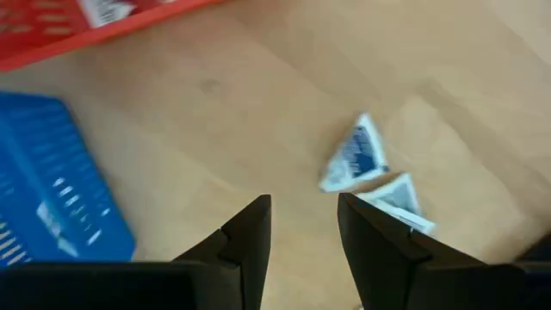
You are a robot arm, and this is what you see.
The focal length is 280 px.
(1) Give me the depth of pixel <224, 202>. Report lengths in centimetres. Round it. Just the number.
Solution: 21
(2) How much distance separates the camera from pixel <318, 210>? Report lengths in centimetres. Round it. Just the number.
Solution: 21
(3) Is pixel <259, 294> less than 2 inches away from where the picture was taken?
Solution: No
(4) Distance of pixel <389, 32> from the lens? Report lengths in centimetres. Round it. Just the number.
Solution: 17
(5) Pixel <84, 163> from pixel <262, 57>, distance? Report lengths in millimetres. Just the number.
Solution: 141
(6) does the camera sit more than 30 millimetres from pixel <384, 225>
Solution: Yes
